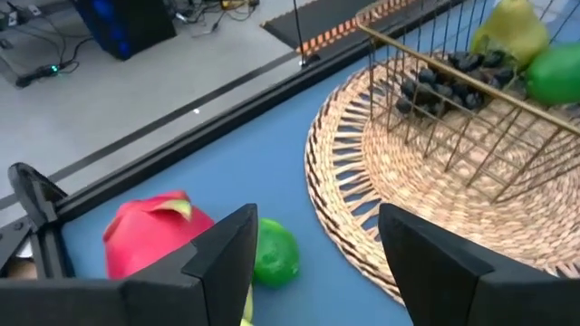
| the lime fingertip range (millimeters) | 365 |
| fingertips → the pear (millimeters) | 380 |
